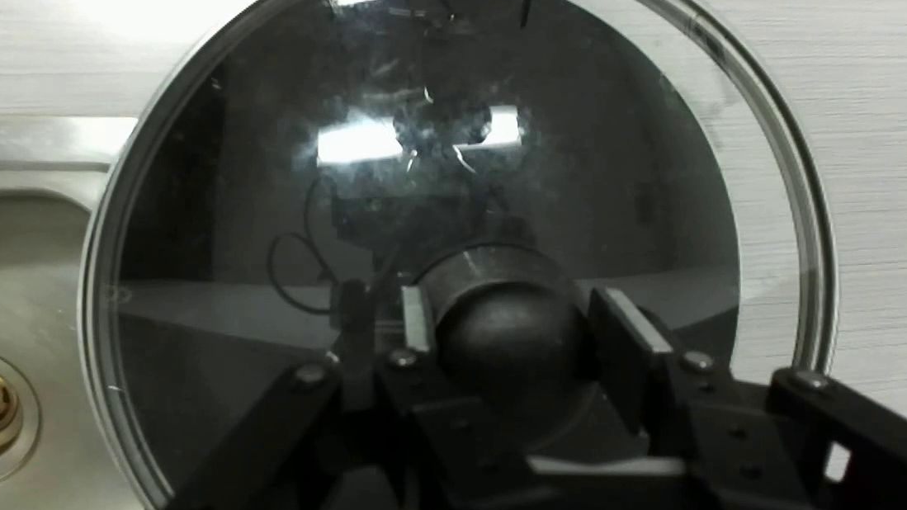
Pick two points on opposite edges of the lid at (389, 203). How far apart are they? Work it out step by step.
Real size ≈ 24.1 cm
Edges: (87, 267), (790, 120)
Apparent size = √((790 - 87)² + (267 - 120)²) = 718 px
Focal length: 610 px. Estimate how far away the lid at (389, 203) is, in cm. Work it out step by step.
Distance from the camera = focal length · real size / apparent size = 610 · 24.1 / 718 = 20.5 cm
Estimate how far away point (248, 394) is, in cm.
20.8
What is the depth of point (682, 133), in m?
0.21
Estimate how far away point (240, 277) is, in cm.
20.5
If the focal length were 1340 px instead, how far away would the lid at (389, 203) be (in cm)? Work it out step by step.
Distance from the camera = focal length · real size / apparent size = 1340 · 24.1 / 718 = 45.0 cm
